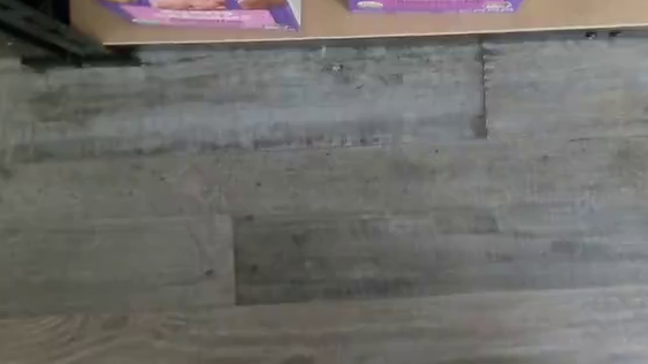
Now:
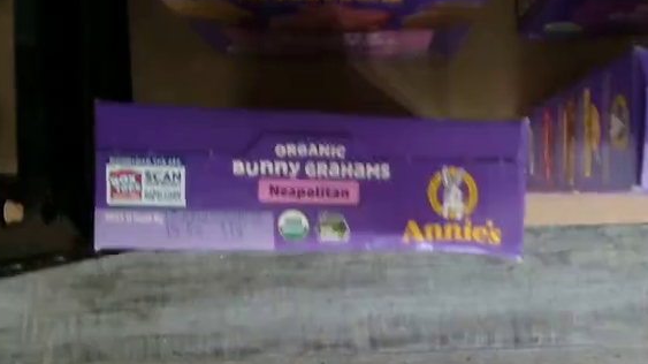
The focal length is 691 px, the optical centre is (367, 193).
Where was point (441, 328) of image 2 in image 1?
[307, 132]
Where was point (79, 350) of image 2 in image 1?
[34, 150]
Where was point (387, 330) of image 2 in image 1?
[266, 134]
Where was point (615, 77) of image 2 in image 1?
out of view
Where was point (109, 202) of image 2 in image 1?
out of view
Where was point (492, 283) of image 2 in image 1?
[345, 99]
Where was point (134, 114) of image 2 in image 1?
out of view
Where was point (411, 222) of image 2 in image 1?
out of view
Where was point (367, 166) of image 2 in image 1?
out of view
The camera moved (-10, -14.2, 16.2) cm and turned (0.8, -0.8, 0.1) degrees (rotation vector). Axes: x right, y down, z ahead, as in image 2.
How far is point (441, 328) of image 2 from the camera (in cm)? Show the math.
Same point in image 1: (307, 132)
Lens distortion: small
Without the rotation = (307, 132) rotated by (-0.8, 0.8, -0.1) degrees = (317, 142)
Disparity in y = 142 - 328 = -186 px
Pixels from centre = 142 - 193 = -51 px
Depth = (focal length · move down - pixels from centre · move ahead) / disparity = (691 · (-14.2) - (-51) · 16.2) / (-186) = (-9812.2 - (-826.2)) / (-186) = -8986 / (-186) = 48.3 cm
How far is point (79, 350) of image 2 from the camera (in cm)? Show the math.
Same point in image 1: (34, 150)
Lens distortion: small
Without the rotation = (34, 150) rotated by (-0.8, 0.8, -0.1) degrees = (46, 160)
Disparity in y = 160 - 350 = -190 px
Pixels from centre = 160 - 193 = -33 px
Depth = (focal length · move down - pixels from centre · move ahead) / disparity = (691 · (-14.2) - (-33) · 16.2) / (-190) = (-9812.2 - (-534.6)) / (-190) = -9277.6 / (-190) = 48.8 cm
